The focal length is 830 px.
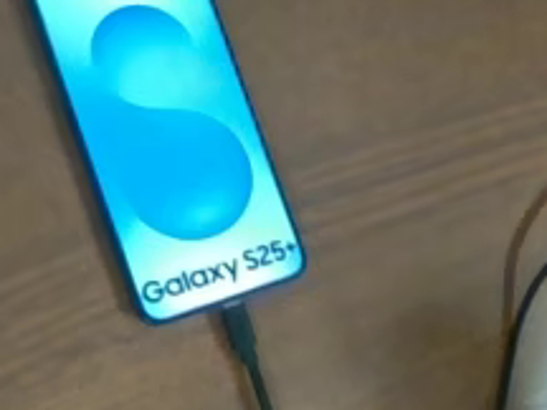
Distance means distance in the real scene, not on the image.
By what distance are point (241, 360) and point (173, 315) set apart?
3.5cm

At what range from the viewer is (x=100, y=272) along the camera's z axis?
1.097 feet

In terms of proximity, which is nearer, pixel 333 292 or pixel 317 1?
pixel 333 292

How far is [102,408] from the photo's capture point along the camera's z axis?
1.051 feet

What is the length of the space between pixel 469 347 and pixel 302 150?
12.1 centimetres

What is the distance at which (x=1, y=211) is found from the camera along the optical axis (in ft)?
1.076

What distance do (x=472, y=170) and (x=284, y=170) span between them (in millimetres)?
99

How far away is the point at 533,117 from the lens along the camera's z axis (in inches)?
16.85

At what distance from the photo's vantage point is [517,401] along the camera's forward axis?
383mm

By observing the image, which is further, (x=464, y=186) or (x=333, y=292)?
(x=464, y=186)

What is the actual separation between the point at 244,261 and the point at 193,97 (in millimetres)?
74

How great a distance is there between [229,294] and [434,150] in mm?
131

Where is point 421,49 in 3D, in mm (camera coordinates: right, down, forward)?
(74, -77, 415)

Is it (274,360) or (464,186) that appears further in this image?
(464,186)

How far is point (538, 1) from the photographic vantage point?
0.449 metres

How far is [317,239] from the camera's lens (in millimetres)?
370

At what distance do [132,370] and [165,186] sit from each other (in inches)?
3.01

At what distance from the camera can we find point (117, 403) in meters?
0.323

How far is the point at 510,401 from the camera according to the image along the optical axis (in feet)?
1.250

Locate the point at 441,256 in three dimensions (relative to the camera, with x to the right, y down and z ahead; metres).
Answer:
(0.081, 0.025, 0.389)

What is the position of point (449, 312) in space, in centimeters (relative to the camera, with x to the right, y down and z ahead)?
(8.3, 5.1, 38.3)
